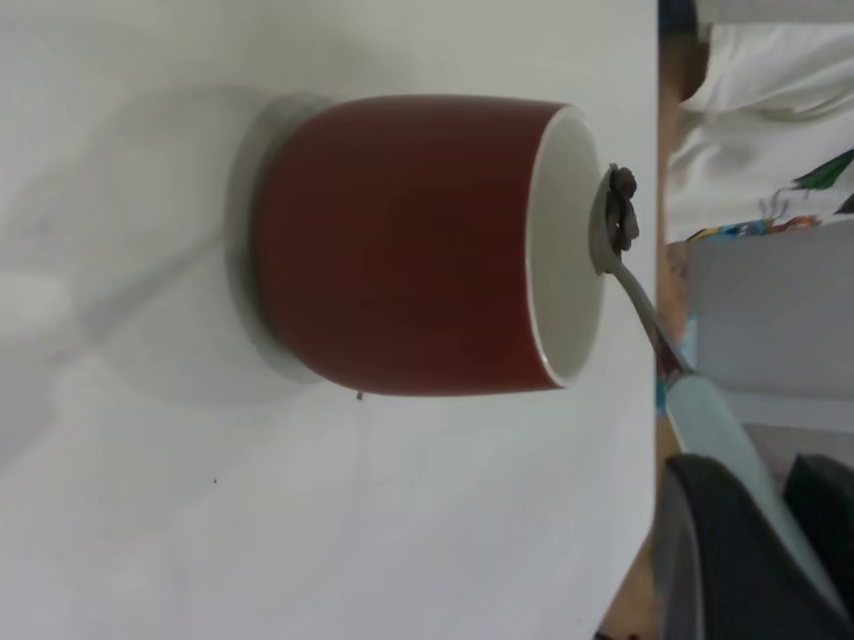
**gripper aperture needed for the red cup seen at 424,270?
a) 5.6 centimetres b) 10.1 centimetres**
b

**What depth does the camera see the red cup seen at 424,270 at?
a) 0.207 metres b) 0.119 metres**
a

